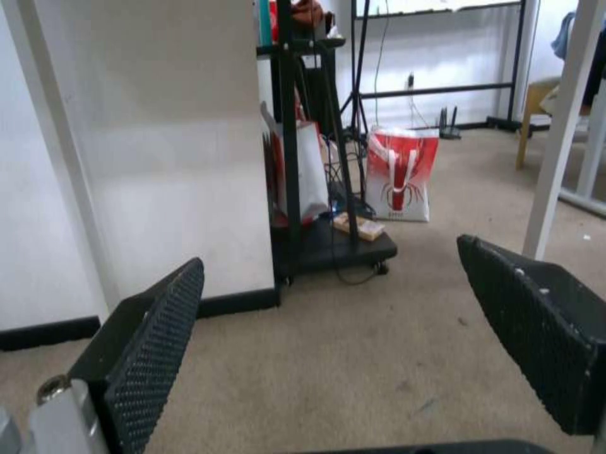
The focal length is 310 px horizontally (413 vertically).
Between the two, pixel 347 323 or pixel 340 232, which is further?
pixel 340 232

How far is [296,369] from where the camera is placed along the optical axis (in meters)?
0.73

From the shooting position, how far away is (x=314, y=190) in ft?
3.56

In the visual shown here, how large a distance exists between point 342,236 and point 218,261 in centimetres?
44.9

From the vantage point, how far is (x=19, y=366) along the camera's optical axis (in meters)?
0.80

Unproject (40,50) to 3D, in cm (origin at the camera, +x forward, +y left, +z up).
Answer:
(59.8, 52.6, 27.1)

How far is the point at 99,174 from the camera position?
75.3 cm

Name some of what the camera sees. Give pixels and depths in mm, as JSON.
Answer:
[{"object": "black cart", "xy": [329, 239], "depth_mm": 1091}]

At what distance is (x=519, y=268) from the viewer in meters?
0.09

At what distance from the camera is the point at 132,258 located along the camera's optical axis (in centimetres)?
82.7

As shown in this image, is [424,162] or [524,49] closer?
[424,162]

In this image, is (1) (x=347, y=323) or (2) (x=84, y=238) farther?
(1) (x=347, y=323)

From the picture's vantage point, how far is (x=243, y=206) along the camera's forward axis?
2.744ft

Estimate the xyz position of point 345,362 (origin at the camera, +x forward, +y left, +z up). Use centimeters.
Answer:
(74.2, -10.1, -23.9)

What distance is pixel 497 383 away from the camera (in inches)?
26.23

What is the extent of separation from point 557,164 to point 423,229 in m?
0.54

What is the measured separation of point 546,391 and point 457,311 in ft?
2.93

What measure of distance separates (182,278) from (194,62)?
2.379 ft
